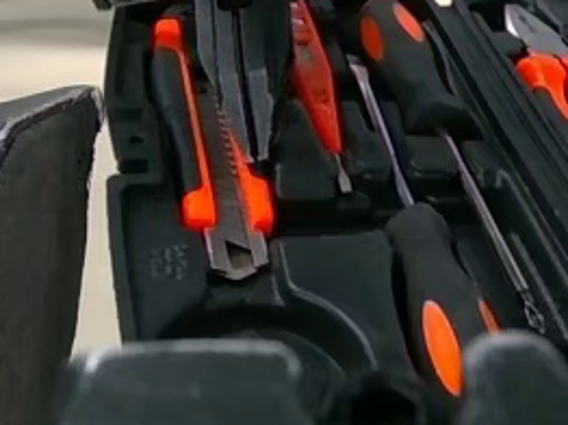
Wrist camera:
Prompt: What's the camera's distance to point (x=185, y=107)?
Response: 0.297 m or so.

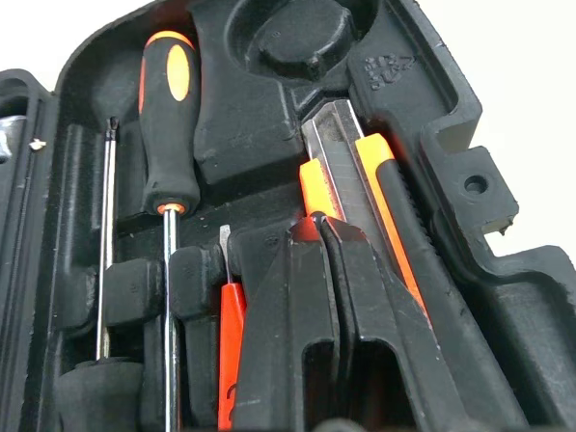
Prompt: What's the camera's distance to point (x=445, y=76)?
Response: 0.106 m or so.

